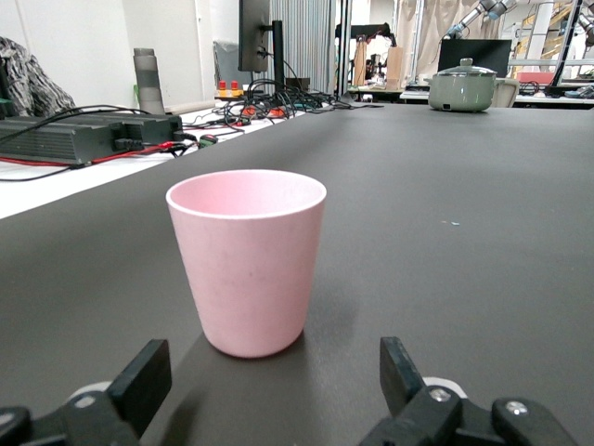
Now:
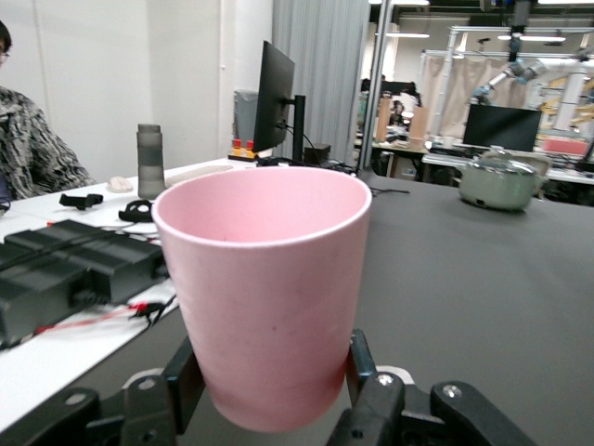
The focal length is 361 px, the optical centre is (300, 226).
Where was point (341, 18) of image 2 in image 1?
out of view
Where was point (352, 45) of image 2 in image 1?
out of view
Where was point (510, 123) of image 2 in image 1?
[481, 55]
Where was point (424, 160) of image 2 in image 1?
[401, 96]
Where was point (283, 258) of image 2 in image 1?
moved
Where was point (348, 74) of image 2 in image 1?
[322, 17]
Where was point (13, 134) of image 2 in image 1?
[13, 77]
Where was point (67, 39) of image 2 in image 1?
out of view
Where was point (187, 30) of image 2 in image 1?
out of view
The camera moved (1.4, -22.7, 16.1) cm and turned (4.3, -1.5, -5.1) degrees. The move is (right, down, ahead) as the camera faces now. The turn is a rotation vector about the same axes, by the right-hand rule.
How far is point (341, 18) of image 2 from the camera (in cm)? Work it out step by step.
Same point in image 1: out of view, so can't triangulate
Estimated depth ≈ 256.4 cm
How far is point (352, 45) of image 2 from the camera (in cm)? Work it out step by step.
Same point in image 1: out of view, so can't triangulate
Estimated depth ≈ 258.6 cm
